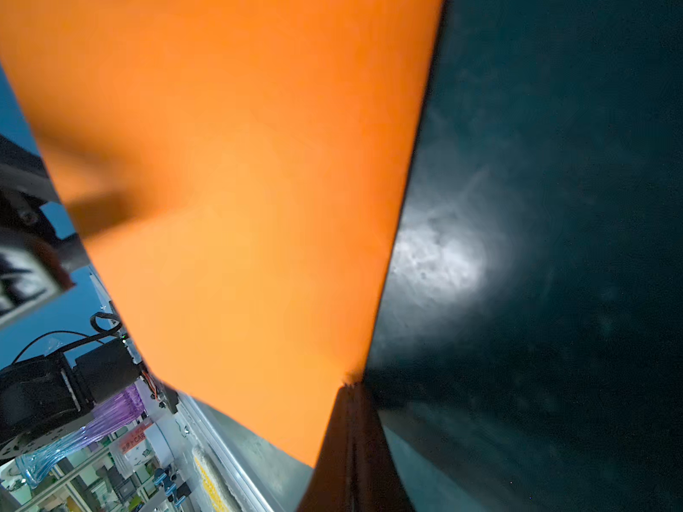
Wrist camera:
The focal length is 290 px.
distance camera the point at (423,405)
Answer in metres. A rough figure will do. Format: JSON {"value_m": 0.08}
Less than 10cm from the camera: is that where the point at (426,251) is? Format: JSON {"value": true}
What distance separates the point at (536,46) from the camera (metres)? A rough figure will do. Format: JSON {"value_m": 0.04}
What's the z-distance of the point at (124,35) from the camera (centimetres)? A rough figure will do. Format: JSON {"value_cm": 6}
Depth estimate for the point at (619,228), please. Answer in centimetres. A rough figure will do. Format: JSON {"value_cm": 4}
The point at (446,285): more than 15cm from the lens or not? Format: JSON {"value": false}
